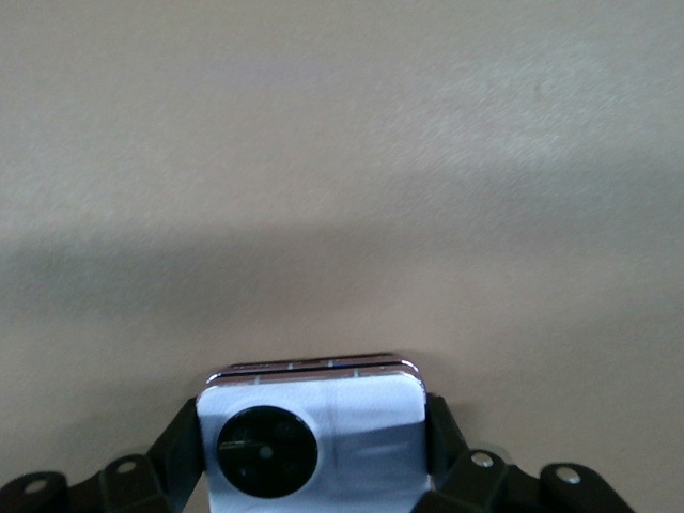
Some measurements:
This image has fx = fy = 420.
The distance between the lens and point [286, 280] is 5.6 inches.
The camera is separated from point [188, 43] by 5.1 inches.
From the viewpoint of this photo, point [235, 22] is 5.1 inches away.
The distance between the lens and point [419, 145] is 5.4 inches.
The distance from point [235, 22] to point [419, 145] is 2.8 inches.
